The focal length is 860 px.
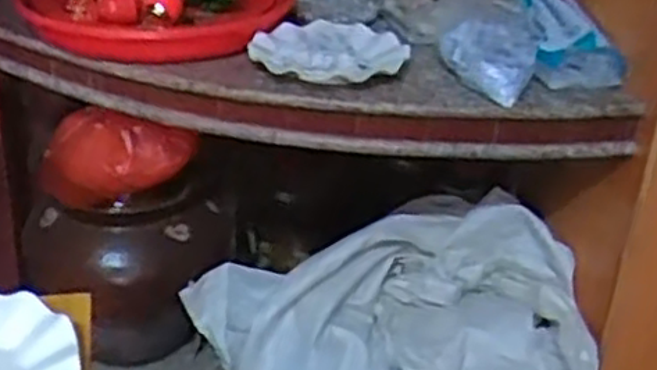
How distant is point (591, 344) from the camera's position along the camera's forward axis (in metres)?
1.068

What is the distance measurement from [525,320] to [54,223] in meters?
0.667

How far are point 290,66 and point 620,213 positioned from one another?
429 millimetres

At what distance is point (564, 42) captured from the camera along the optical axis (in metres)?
0.982

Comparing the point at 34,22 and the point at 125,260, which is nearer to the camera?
the point at 34,22

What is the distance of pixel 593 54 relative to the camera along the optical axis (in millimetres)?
972

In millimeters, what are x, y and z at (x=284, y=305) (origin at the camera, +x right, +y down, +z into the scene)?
(-59, 158, 1138)

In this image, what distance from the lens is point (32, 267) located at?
50.99 inches

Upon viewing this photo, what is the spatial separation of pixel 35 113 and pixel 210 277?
0.428 meters

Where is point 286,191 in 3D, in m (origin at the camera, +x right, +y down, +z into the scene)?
(-0.071, 0.010, 1.451)

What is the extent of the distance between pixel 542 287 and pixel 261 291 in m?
0.369

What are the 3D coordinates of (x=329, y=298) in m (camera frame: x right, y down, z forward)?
(0.001, 0.151, 1.163)

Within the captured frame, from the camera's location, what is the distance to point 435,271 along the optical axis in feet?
3.966

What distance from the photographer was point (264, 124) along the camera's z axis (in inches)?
38.31

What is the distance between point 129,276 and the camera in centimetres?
121.0

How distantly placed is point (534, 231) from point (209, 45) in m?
0.490

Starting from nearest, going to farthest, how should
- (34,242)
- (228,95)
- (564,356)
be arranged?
(228,95)
(564,356)
(34,242)

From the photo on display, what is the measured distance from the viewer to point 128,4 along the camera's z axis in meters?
1.035

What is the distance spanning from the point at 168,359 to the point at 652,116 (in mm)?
788

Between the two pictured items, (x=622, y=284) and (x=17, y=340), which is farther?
(x=622, y=284)

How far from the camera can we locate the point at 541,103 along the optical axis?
37.63 inches

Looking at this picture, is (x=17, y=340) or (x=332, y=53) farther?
(x=332, y=53)

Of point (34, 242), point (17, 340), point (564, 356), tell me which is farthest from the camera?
point (34, 242)
